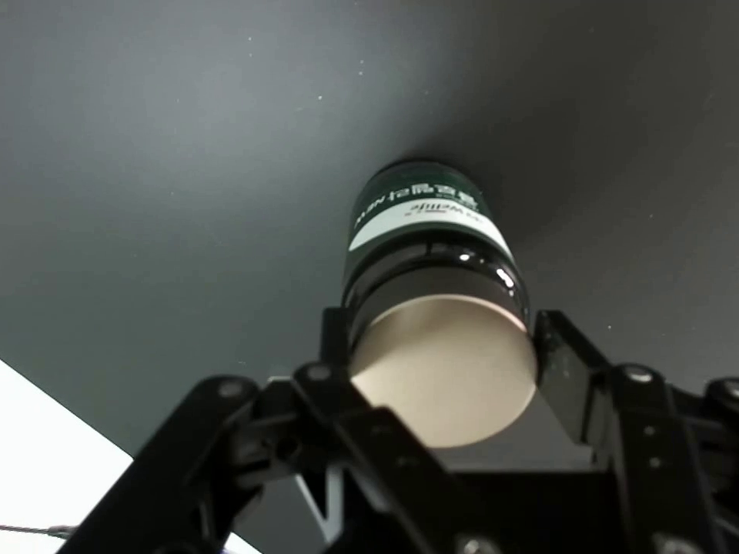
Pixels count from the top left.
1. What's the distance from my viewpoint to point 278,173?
Close to 261 millimetres.
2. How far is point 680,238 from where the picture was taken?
I'd say 266 millimetres.
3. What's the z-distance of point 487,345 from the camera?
It's about 152 millimetres away.
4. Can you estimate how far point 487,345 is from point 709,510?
Just about 76 millimetres.
